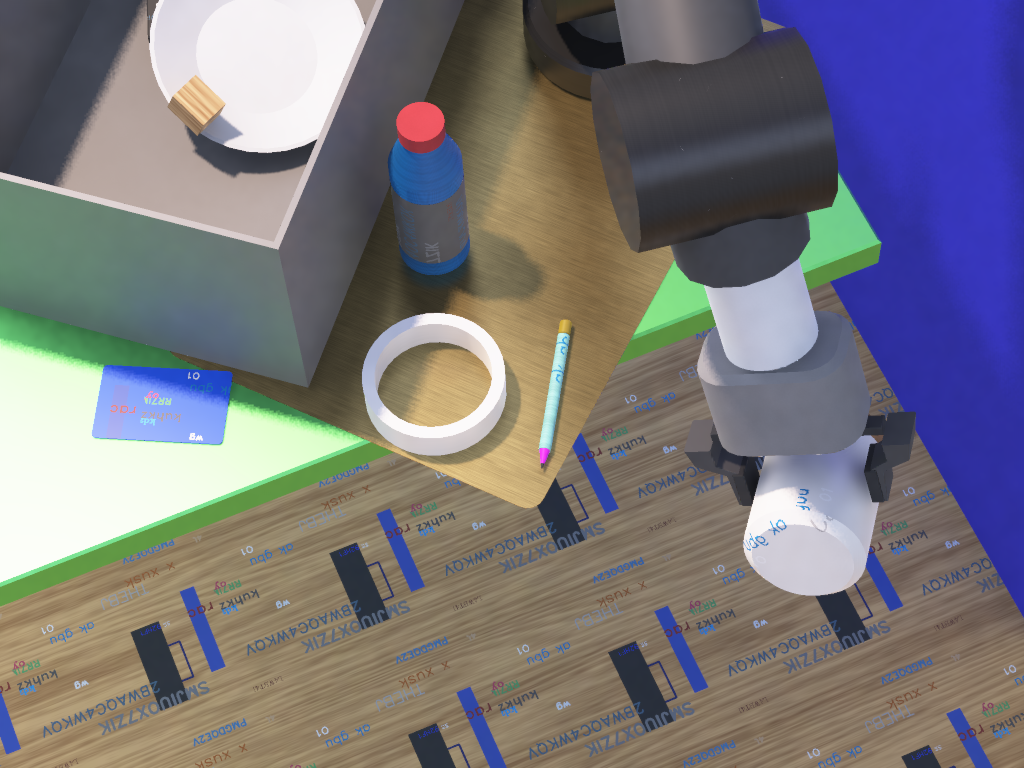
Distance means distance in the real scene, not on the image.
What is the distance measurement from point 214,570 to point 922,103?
860 millimetres

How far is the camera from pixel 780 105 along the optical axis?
1.275m

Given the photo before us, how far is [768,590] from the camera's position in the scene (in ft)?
8.354

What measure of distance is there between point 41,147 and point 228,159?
131mm

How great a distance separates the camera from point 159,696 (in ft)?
8.248

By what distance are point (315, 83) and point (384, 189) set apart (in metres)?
0.097

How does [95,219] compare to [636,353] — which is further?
[636,353]

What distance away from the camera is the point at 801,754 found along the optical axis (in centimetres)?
246.1

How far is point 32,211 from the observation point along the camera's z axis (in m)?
1.565

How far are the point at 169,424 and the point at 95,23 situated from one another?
0.331m

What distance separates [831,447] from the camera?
4.625 feet

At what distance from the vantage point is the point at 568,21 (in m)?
1.748

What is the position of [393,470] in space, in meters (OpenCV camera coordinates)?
(-0.123, 0.090, 2.627)

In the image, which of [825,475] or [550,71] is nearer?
[825,475]

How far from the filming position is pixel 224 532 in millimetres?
2599

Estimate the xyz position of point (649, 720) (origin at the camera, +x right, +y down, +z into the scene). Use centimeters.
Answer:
(13.5, 32.9, 248.4)
